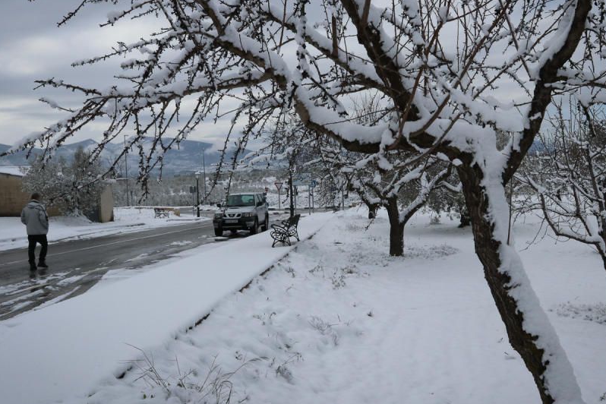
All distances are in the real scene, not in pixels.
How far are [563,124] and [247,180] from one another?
3948 millimetres

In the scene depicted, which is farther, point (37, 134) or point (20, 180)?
point (20, 180)

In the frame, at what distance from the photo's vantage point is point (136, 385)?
3693 millimetres

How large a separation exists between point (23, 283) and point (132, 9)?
899 cm

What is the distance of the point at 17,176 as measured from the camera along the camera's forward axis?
28877mm

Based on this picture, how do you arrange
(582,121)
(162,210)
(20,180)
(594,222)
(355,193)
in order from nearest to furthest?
(582,121) → (355,193) → (594,222) → (20,180) → (162,210)

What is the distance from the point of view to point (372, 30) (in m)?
2.93

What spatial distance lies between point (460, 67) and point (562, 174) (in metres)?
4.67

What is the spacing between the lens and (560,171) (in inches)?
282

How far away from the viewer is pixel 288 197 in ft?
79.5

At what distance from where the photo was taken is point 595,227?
1757cm

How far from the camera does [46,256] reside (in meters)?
13.7

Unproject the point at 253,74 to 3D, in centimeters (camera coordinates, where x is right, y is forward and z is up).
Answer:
(-36, 303, 93)

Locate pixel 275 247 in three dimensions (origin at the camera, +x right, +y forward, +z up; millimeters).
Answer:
(-843, 13101, -1394)

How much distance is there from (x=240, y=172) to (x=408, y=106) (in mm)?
1693

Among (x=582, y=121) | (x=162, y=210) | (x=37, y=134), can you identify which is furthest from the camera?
(x=162, y=210)

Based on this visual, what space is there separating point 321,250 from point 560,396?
1125 cm

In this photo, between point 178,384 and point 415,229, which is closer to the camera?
point 178,384

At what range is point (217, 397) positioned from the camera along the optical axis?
12.1ft

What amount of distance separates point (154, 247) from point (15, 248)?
204 inches

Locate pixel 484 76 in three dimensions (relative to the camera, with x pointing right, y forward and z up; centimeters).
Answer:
(184, 408, 127)

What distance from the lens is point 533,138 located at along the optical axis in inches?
120

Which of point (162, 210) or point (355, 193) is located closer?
point (355, 193)
